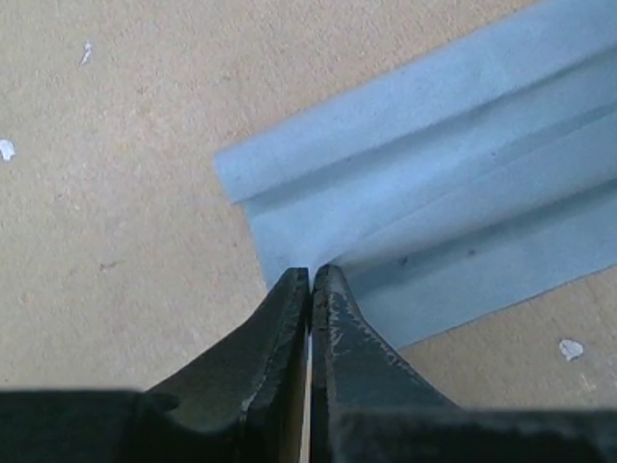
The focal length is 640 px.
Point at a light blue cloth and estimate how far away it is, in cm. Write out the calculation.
Pixel: (548, 148)
Endpoints: (469, 37), (580, 277)
Span in the image = √((580 − 469)² + (277 − 37)²) = 264 px
Real span ≈ 6.6 cm
Distance from the camera = focal length × real span ÷ span in the image = 640 × 6.6 ÷ 264 = 16.0 cm
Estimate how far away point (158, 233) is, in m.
0.176
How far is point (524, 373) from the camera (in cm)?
16.0
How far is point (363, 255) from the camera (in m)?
0.162
